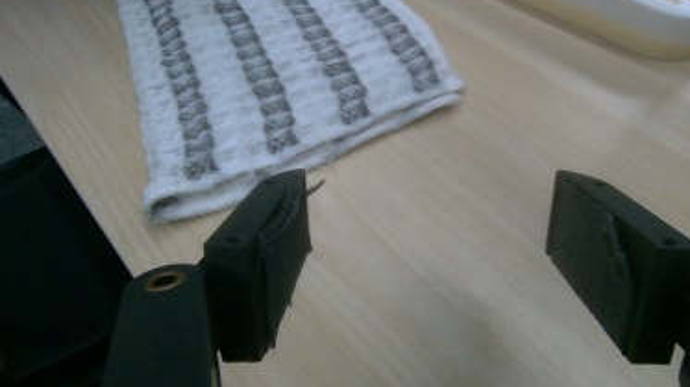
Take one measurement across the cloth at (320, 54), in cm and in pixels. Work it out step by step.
Actual size ≈ 14.4 cm
Edge pixels: (135, 83), (433, 37)
Apparent size = √((433 - 135)² + (83 - 37)²) = 302 px
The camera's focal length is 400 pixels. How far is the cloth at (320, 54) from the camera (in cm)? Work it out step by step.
Depth = focal length × actual size / apparent size = 400 × 14.4 / 302 = 19.1 cm
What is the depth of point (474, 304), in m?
0.138
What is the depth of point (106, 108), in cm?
18.7
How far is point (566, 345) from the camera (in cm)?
13.1
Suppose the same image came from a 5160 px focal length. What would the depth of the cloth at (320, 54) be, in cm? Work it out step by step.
Depth = focal length × actual size / apparent size = 5160 × 14.4 / 302 = 246.0 cm
